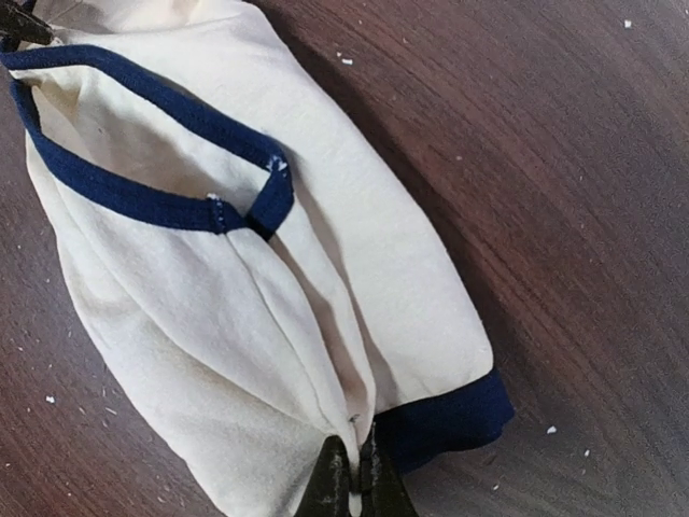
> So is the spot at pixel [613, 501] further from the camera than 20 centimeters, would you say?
No.
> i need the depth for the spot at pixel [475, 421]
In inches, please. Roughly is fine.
3 inches.
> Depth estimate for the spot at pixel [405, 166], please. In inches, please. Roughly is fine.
4 inches.
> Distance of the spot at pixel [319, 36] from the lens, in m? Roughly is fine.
0.10 meters.
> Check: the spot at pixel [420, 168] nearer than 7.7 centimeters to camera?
No.
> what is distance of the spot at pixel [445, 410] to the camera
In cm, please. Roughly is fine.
9 centimeters.
